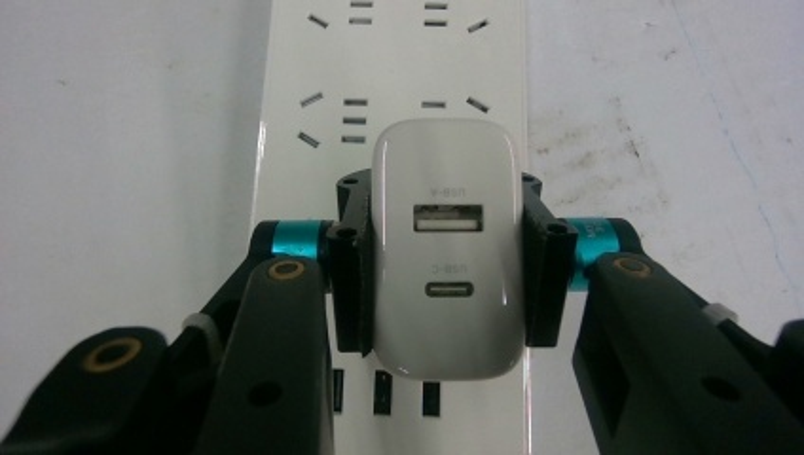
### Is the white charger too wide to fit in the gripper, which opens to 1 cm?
yes

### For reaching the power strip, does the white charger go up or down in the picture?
up

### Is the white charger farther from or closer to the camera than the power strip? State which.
closer

